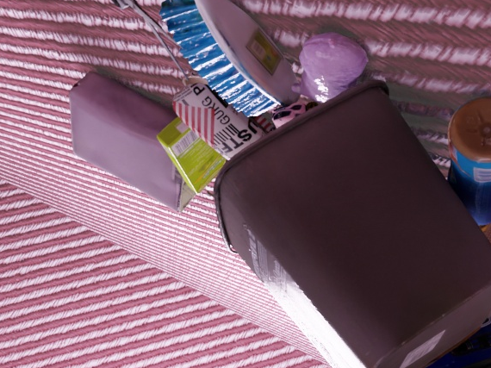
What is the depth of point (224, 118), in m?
0.932
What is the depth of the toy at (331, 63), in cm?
73.2
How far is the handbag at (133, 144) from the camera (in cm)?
115.5
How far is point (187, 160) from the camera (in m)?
1.046
